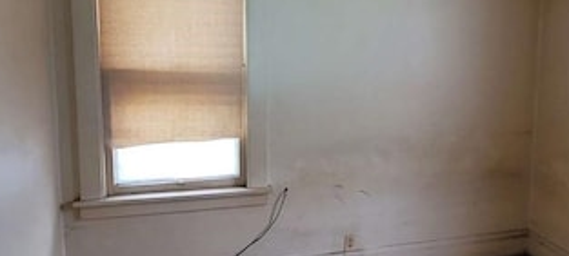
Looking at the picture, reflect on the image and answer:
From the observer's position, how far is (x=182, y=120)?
2.49 meters

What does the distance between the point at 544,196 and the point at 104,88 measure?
2.65 m

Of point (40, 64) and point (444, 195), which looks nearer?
point (40, 64)

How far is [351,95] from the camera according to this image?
2657mm

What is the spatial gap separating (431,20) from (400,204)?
1109mm

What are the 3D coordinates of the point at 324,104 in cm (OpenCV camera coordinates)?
(23, -14, 264)

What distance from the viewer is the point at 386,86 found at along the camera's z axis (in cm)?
269

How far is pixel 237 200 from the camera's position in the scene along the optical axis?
2.62 meters

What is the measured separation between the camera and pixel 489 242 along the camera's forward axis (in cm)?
303

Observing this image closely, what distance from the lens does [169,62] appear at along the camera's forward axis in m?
2.40

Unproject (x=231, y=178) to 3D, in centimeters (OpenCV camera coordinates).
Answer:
(-28, 27, 264)

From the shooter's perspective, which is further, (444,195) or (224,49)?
(444,195)

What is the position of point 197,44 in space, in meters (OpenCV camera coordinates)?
(-0.43, -0.43, 2.41)

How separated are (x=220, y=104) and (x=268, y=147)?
0.35m

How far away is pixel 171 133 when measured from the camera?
2502 millimetres

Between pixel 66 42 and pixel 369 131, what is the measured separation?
1.64 metres

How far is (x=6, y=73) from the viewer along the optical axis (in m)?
1.72

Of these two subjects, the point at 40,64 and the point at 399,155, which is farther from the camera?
the point at 399,155

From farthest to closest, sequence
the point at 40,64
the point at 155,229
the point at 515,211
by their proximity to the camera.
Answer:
the point at 515,211 → the point at 155,229 → the point at 40,64

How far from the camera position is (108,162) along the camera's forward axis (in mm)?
2486

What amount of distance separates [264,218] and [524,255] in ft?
5.74

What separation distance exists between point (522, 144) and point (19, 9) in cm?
281

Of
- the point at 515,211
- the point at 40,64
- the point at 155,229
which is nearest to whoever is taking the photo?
the point at 40,64
